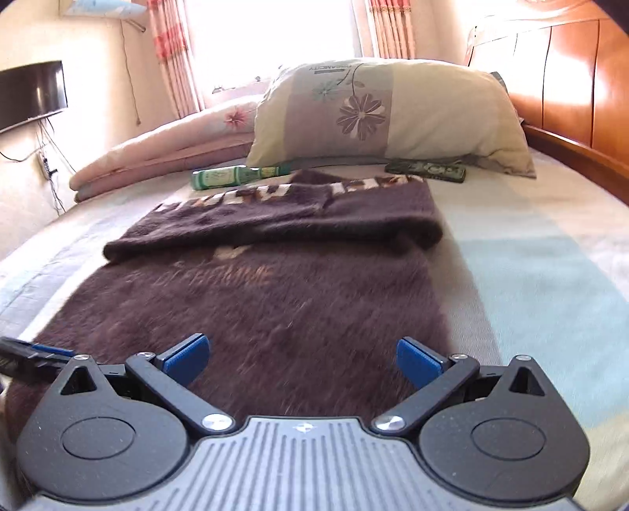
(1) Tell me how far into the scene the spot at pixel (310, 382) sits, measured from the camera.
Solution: about 16.9 cm
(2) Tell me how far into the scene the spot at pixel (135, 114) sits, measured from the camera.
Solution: about 210.8 cm
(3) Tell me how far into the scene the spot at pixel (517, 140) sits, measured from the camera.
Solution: about 44.9 cm
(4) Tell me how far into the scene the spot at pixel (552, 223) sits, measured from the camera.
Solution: about 28.7 cm
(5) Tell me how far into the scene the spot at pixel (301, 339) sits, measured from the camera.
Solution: about 20.0 cm
